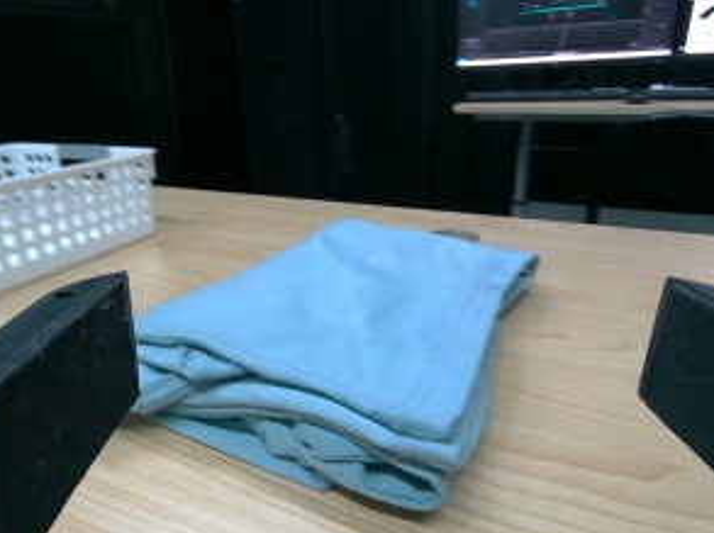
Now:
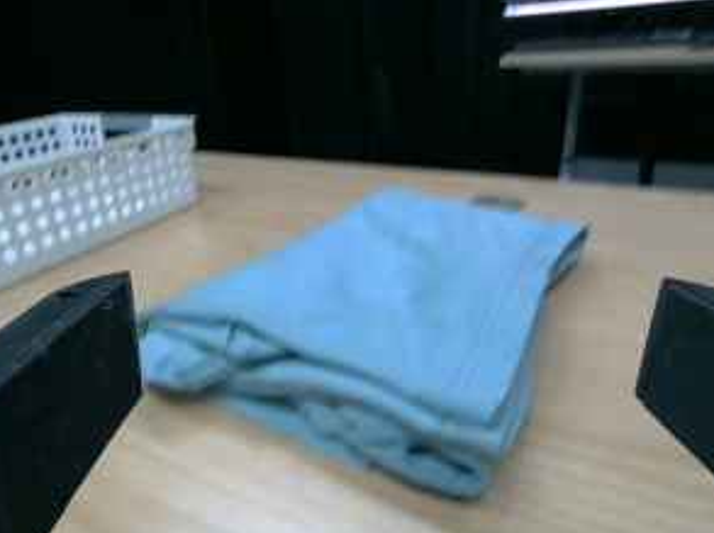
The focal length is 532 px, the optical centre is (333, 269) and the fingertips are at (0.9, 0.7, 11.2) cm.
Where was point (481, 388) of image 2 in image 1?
[438, 403]
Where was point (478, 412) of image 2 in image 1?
[436, 426]
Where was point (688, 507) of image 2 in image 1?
[641, 517]
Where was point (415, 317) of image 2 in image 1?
[373, 337]
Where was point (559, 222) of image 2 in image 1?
[512, 250]
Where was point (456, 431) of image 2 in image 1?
[415, 445]
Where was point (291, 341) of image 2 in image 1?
[249, 361]
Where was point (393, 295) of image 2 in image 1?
[351, 317]
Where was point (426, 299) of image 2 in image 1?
[384, 320]
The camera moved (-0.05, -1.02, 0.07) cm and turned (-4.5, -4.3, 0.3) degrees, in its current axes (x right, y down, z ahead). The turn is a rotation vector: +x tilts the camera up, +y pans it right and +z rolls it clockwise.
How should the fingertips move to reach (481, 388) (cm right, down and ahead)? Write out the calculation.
In image 1: (438, 403)
Lens distortion: small
With the camera's turn undone = (438, 403) rotated by (4.5, 4.3, -0.3) degrees = (479, 361)
Disparity in y = 361 - 388 = -27 px
Pixels from centre = 361 - 269 = 92 px
Depth = (focal length × move down - pixels from centre × move ahead) / disparity = (532 × (-1.02) - 92 × 0.07) / (-27) = (-542.64 - 6.44) / (-27) = -549.08 / (-27) = 20.3 cm
Right of the camera = (x - centre x) × depth / focal length = (481 - 333) × 20.3 / 532 = 5.6 cm
Down from the camera = (y - centre y) × depth / focal length = (388 - 269) × 20.3 / 532 = 4.5 cm
From the fingertips = (right, down, depth) - fingertips = (5.6, 4.5, 20.3) - (0.9, 0.7, 11.2) = (4.7, 3.8, 9.1) cm
Between the fingers? no
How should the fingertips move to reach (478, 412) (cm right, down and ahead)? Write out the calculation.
In image 1: (436, 426)
Lens distortion: small
With the camera's turn undone = (436, 426) rotated by (4.5, 4.3, -0.3) degrees = (476, 383)
Disparity in y = 383 - 412 = -29 px
Pixels from centre = 383 - 269 = 114 px
Depth = (focal length × move down - pixels from centre × move ahead) / disparity = (532 × (-1.02) - 114 × 0.07) / (-29) = (-542.64 - 7.98) / (-29) = -550.62 / (-29) = 19.0 cm
Right of the camera = (x - centre x) × depth / focal length = (478 - 333) × 19.0 / 532 = 5.2 cm
Down from the camera = (y - centre y) × depth / focal length = (412 - 269) × 19.0 / 532 = 5.1 cm
From the fingertips = (right, down, depth) - fingertips = (5.2, 5.1, 19.0) - (0.9, 0.7, 11.2) = (4.3, 4.4, 7.8) cm
Between the fingers? no
